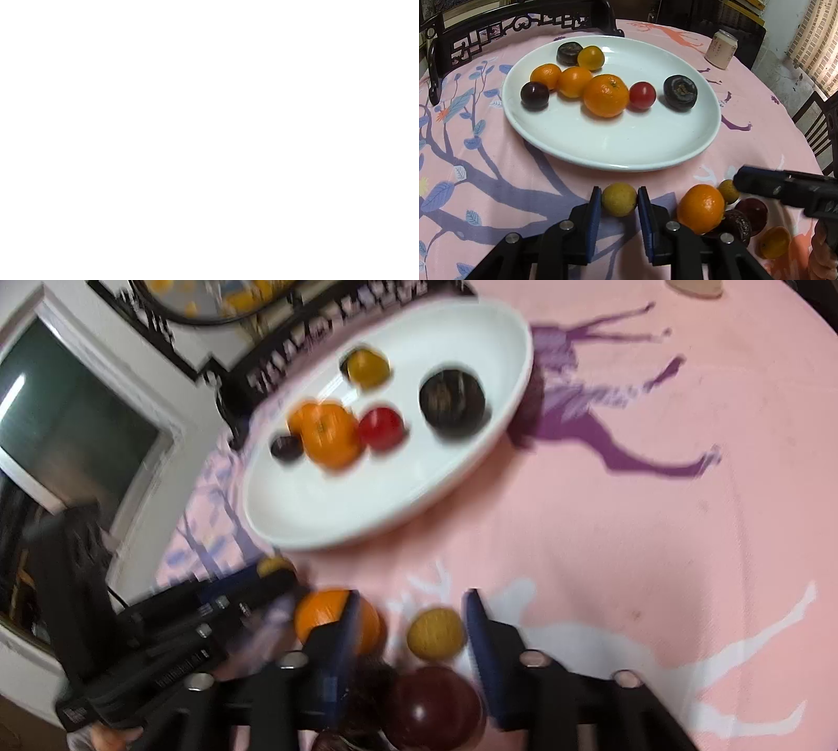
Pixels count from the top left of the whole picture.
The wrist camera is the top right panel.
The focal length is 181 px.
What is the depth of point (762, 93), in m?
0.339
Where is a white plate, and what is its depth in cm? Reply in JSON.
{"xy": [612, 152], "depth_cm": 16.1}
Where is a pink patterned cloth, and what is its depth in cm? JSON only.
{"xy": [471, 164], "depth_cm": 13.2}
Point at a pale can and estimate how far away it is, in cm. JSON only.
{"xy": [720, 49], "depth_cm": 33.5}
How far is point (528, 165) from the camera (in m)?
0.145
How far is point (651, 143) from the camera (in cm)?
17.5
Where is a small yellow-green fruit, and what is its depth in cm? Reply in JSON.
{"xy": [618, 199], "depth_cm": 11.2}
